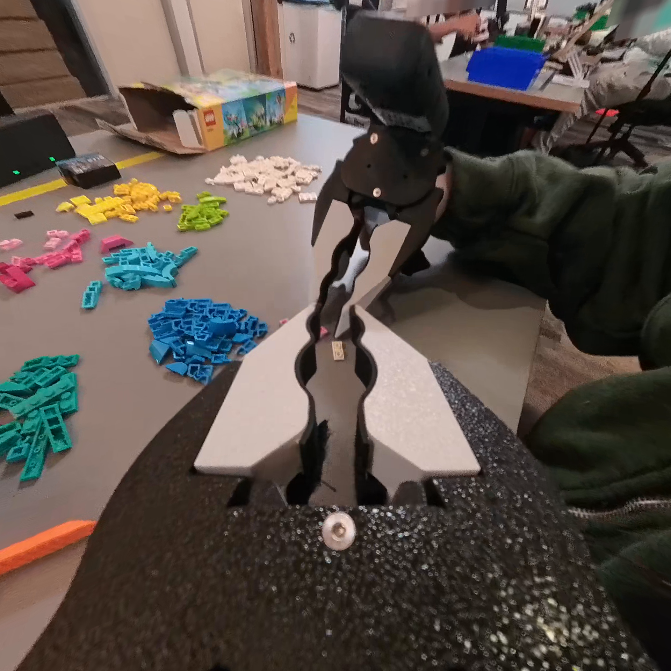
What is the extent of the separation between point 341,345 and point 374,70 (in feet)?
0.542

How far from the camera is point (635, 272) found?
0.244 meters

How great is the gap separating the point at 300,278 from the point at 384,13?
18.8 cm

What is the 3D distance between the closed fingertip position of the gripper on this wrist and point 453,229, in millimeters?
184

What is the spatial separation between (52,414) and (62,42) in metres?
4.310

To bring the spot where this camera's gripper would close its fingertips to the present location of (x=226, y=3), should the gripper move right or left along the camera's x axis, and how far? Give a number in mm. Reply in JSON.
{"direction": "left", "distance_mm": 1342}

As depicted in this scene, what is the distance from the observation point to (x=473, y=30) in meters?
1.450

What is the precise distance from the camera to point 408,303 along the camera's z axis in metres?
0.269

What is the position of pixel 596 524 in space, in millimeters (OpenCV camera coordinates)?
(137, 99, 147)

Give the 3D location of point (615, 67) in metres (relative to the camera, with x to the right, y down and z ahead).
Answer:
(1.876, -1.796, 1.885)

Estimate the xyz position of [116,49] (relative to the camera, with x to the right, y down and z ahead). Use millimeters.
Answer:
(-2217, -2891, 2845)

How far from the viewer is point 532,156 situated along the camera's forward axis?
243 millimetres

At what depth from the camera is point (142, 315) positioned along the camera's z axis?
0.241 metres

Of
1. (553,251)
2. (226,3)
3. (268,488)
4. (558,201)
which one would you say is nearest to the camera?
(268,488)

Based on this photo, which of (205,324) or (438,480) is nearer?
(438,480)

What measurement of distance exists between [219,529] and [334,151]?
589 mm

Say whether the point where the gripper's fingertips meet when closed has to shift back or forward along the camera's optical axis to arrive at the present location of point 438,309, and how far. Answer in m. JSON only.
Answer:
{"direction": "forward", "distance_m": 0.114}

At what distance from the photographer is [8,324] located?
227 millimetres

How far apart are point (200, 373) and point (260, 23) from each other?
12.754 ft

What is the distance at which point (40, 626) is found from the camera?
0.124m

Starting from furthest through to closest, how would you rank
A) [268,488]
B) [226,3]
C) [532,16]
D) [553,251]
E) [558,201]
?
1. [226,3]
2. [532,16]
3. [553,251]
4. [558,201]
5. [268,488]

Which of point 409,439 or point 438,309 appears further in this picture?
point 438,309

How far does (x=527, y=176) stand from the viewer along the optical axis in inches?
9.24

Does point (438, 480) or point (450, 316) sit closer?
point (438, 480)

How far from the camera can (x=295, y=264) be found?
298 millimetres

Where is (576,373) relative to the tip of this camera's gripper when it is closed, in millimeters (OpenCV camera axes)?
(920, 160, 922)

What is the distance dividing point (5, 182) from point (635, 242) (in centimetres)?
69.9
